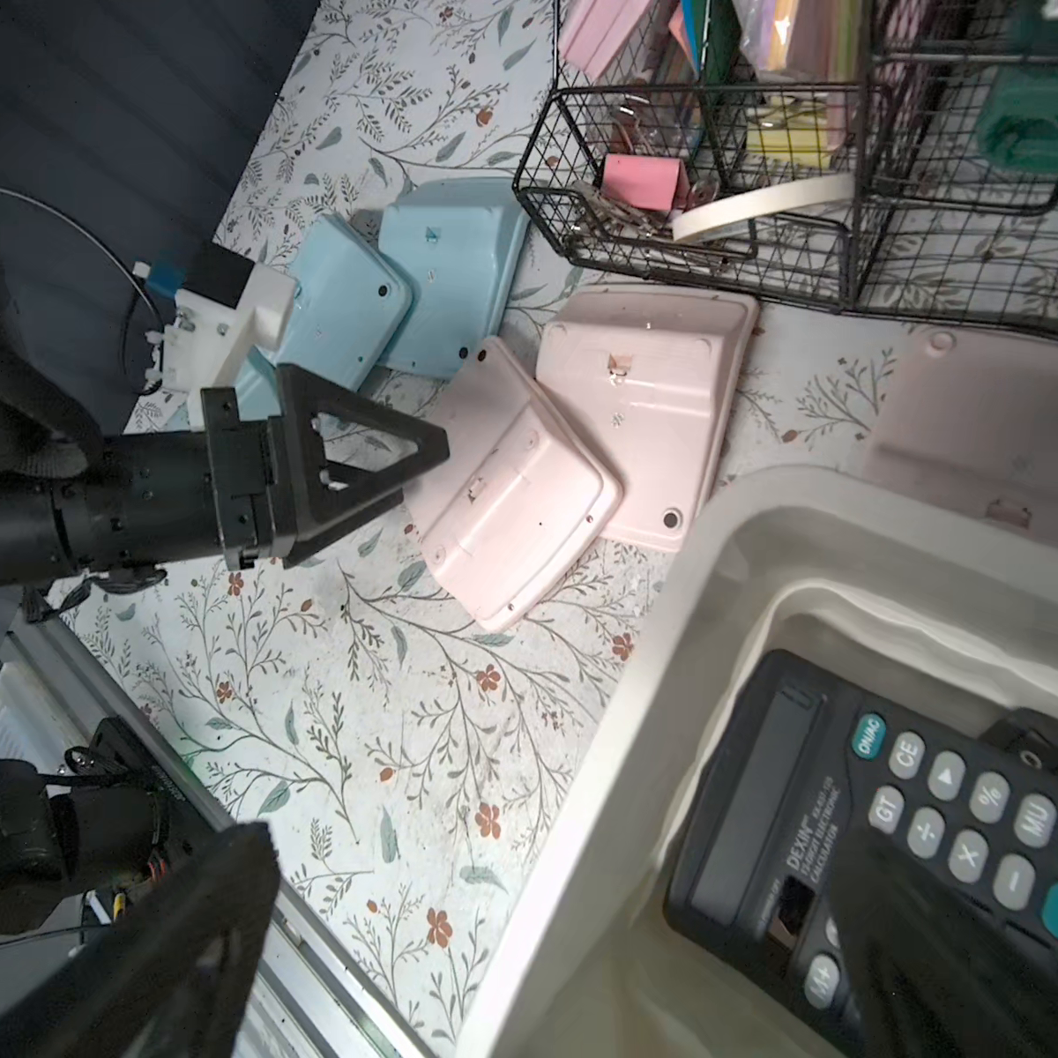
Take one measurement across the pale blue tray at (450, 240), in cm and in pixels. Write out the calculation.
Real size ≈ 14.5 cm
Opposite edges: (453, 180), (453, 374)
Size in pixels = 374 − 180 = 194 px
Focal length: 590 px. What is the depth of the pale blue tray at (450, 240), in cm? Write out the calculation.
Depth = focal length × real size ÷ size in pixels = 590 × 14.5 ÷ 194 = 44.1 cm
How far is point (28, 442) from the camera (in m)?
0.207
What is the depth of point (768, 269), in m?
0.338
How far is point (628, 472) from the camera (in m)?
0.331
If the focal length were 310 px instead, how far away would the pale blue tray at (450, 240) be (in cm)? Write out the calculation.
Depth = focal length × real size ÷ size in pixels = 310 × 14.5 ÷ 194 = 23.2 cm
